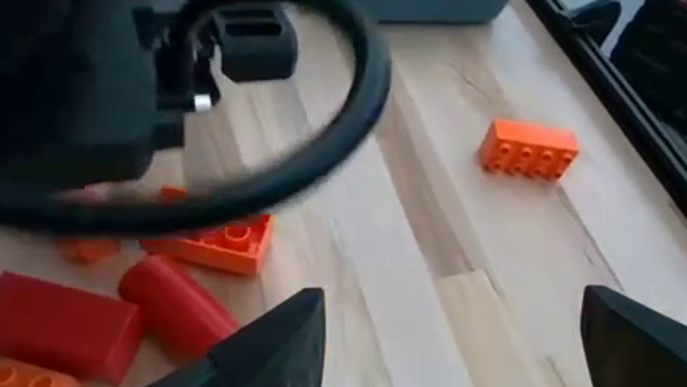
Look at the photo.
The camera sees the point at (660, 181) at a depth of 39.8 centimetres.
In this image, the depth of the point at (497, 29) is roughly 49.9 centimetres.
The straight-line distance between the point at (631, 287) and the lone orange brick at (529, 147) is 11.8 centimetres.
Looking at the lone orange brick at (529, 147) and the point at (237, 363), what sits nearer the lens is the point at (237, 363).
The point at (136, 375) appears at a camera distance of 25.3 centimetres.
